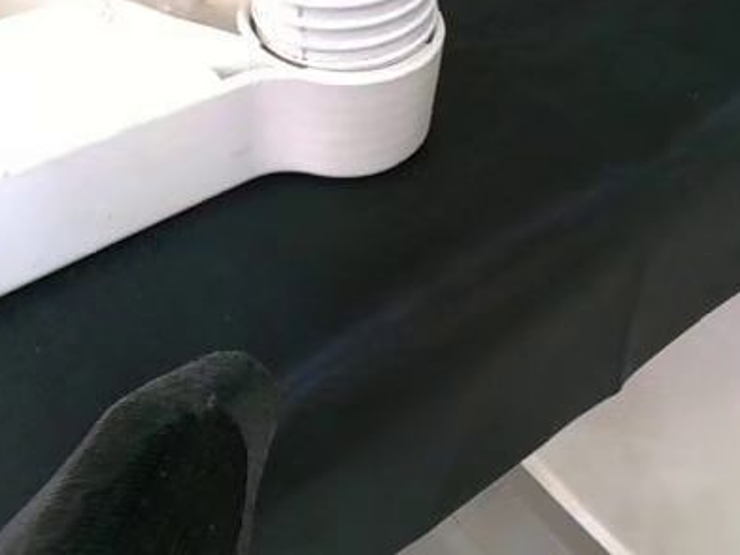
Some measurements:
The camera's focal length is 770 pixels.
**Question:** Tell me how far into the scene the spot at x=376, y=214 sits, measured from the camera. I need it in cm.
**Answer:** Approximately 23.9 centimeters.

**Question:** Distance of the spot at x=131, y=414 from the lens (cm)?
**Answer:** Approximately 8.0 centimeters.

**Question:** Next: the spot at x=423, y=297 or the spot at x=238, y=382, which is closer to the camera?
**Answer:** The spot at x=238, y=382.

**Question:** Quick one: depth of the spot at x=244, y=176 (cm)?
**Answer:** Approximately 24.0 centimeters.

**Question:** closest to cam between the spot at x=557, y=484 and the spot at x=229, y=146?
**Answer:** The spot at x=229, y=146.

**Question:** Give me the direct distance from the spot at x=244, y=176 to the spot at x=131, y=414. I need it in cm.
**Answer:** Approximately 16.6 centimeters.

